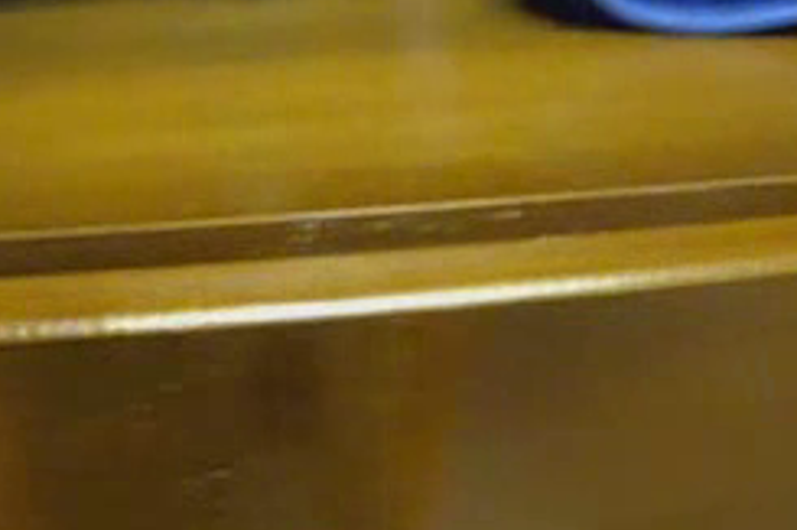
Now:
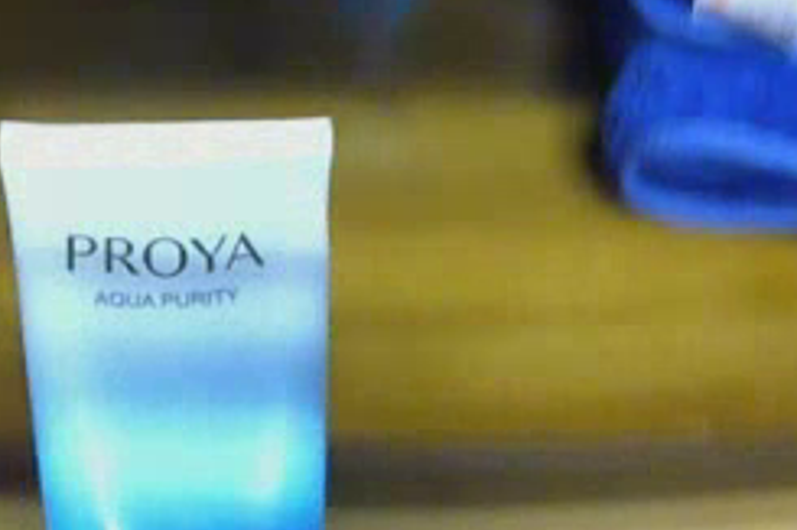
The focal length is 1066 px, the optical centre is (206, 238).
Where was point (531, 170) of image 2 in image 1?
[461, 15]
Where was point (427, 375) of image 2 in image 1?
[352, 166]
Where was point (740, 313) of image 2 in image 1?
out of view
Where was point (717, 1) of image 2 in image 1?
out of view
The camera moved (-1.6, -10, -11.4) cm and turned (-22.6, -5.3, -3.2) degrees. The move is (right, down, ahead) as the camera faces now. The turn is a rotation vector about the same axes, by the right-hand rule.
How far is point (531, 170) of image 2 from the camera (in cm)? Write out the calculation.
Same point in image 1: (461, 15)
Lens distortion: too large to triangulate
Depth ≈ 27.8 cm
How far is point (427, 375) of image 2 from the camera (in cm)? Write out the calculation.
Same point in image 1: (352, 166)
Lens distortion: too large to triangulate
Depth ≈ 23.9 cm
